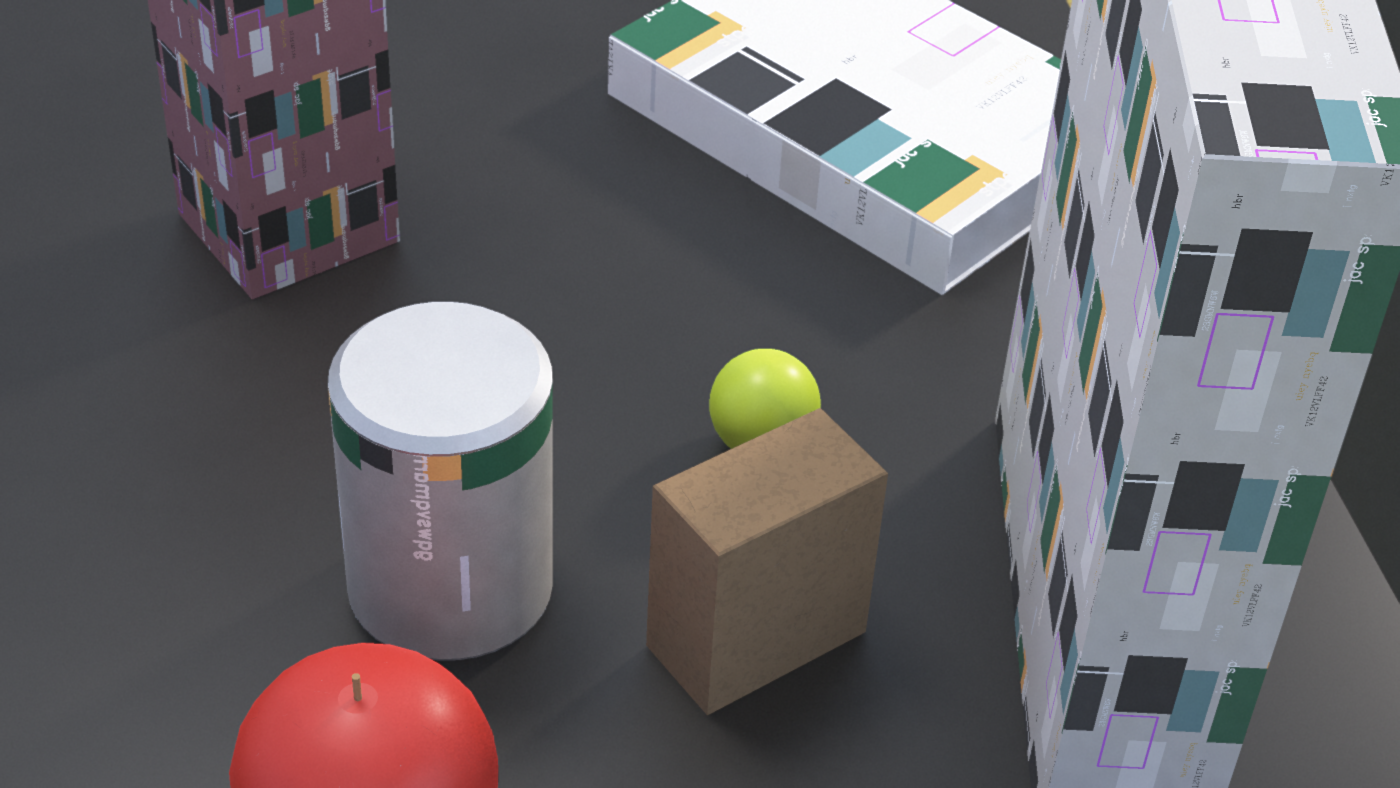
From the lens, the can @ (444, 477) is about 73 cm away.
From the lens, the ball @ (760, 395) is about 85 cm away.
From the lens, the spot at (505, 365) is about 75 cm away.
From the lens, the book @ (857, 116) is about 99 cm away.
